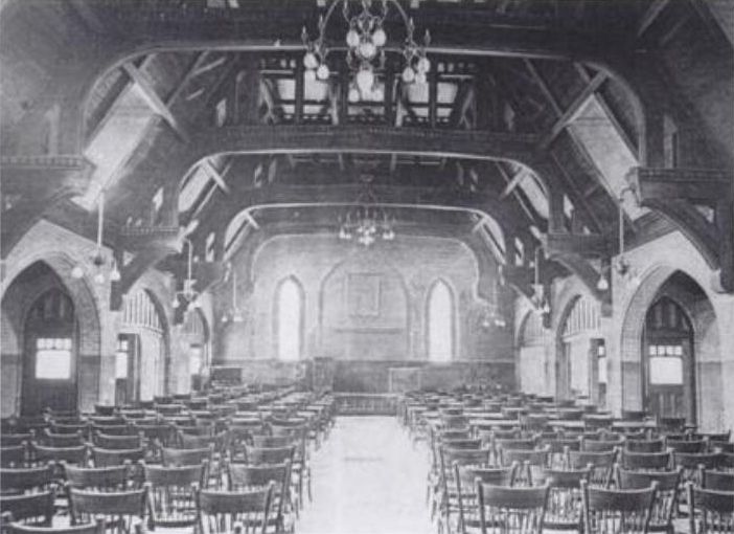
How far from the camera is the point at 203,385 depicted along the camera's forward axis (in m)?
25.9

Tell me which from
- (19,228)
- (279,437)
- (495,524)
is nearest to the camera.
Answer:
(495,524)

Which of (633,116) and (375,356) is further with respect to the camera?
(375,356)

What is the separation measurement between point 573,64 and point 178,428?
9073 millimetres

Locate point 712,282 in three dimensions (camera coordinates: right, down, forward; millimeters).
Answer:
(5086, 223, 12828)

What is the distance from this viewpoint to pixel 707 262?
507 inches

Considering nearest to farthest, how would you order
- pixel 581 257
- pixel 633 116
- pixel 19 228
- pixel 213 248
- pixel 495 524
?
1. pixel 495 524
2. pixel 19 228
3. pixel 633 116
4. pixel 581 257
5. pixel 213 248

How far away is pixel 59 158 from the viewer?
11.5 metres

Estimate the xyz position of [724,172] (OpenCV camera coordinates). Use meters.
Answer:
(5.15, -1.36, 12.56)

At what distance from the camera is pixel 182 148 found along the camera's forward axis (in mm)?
17188

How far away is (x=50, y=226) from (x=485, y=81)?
8968 mm

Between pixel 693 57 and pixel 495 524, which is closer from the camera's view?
pixel 495 524

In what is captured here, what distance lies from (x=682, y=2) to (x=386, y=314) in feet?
65.9

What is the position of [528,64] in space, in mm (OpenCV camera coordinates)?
(2968, -3718, 16016)

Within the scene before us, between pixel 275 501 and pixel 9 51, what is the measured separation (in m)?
6.98

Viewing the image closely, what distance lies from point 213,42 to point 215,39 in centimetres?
6

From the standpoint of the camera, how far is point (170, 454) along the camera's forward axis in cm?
715

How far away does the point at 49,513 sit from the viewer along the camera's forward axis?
18.0 ft

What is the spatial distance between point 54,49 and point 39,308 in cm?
800

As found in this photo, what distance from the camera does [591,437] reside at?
388 inches

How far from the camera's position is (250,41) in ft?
40.0

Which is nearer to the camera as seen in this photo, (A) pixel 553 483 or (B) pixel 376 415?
(A) pixel 553 483

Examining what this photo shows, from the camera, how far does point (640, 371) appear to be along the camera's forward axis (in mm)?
17891
